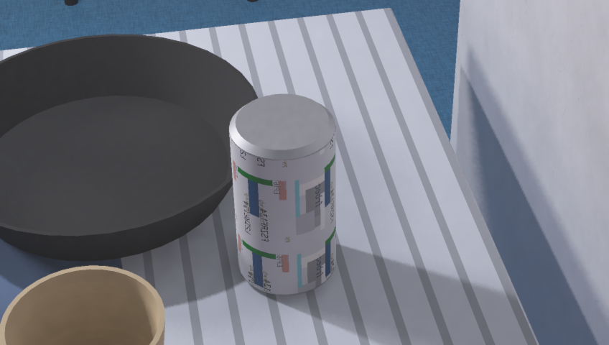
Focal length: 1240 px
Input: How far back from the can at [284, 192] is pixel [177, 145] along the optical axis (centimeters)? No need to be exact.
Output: Approximately 18 cm.
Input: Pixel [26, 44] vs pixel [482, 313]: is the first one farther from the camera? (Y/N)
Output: Y.
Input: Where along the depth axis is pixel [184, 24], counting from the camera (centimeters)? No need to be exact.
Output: About 253 cm.
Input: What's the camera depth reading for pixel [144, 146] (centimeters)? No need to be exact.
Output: Around 94 cm.
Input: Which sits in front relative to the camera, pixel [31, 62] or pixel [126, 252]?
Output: It looks like pixel [126, 252] is nearer.
